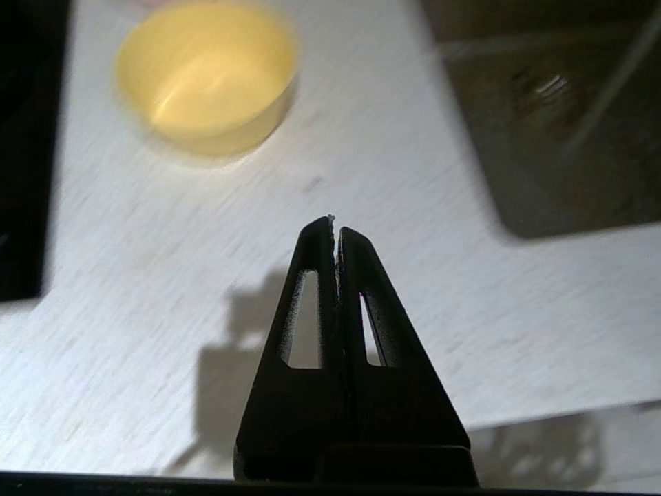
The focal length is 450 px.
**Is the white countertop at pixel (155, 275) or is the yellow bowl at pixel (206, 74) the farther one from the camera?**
yellow bowl

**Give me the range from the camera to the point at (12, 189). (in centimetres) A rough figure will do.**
31

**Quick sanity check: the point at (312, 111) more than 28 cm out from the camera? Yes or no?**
Yes

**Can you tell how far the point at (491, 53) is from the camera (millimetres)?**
379

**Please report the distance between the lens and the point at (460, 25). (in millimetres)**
393

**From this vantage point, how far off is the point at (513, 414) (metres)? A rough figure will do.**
0.26

